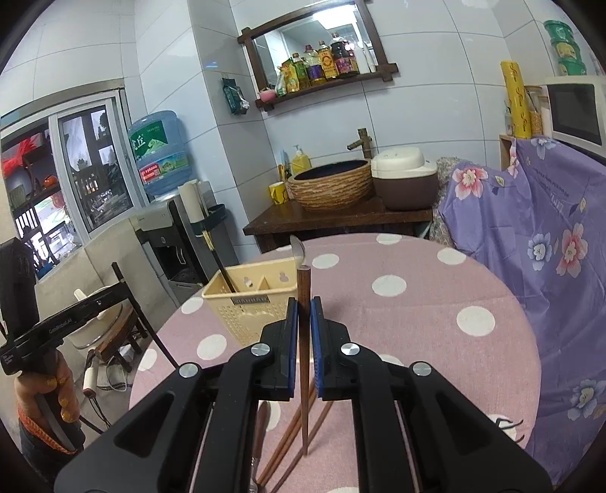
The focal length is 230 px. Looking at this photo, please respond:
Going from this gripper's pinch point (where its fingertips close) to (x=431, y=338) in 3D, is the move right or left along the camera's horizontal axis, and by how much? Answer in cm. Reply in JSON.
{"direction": "right", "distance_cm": 19.6}

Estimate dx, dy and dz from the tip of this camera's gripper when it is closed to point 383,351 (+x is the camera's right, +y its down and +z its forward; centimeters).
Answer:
(12.0, 12.4, 18.1)

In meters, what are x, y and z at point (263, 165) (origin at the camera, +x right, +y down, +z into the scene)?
(-0.216, -0.426, 1.201)

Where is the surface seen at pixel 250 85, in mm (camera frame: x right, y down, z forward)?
(-305, -909, 1077)

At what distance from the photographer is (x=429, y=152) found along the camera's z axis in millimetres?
982

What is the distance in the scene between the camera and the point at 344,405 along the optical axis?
25.0 cm

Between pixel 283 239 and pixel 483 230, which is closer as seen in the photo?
pixel 483 230

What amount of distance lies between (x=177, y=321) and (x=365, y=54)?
1.271 meters

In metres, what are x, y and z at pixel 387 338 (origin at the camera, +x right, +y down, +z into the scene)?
(0.132, 0.148, 0.330)

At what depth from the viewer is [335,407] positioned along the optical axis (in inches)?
9.86

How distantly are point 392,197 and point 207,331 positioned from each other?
26.10 inches

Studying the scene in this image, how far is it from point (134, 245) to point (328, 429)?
1.181 meters

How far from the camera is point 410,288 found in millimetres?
413

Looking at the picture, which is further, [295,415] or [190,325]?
[190,325]

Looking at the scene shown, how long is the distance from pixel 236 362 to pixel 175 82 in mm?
1288

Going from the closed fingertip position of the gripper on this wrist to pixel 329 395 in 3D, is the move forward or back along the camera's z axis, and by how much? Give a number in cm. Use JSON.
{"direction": "back", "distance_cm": 6.6}

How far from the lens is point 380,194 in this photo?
0.752 meters

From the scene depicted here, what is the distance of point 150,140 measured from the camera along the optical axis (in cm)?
77.4

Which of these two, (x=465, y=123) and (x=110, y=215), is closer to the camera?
(x=465, y=123)

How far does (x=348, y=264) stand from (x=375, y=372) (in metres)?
0.493

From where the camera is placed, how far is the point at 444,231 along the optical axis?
684 mm

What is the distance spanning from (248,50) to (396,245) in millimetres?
1314

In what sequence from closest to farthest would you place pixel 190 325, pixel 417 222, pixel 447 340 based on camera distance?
pixel 447 340
pixel 190 325
pixel 417 222

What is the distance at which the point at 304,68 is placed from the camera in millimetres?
919

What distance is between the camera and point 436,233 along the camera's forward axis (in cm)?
70.6

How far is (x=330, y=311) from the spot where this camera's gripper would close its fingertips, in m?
0.314

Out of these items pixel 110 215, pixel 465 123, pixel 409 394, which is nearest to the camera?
pixel 409 394
